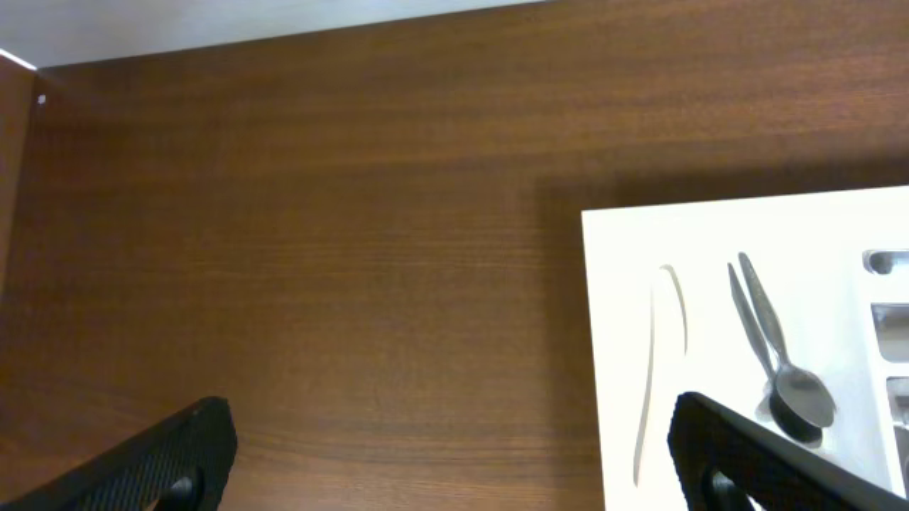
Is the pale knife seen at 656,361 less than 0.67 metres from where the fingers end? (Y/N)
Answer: Y
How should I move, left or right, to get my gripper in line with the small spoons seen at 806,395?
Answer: right
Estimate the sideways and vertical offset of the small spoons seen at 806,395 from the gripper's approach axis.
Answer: 0.254 metres right, 0.163 metres down
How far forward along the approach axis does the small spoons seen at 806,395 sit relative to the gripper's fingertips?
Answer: approximately 0.183 metres
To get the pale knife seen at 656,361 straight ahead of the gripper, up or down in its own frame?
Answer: down
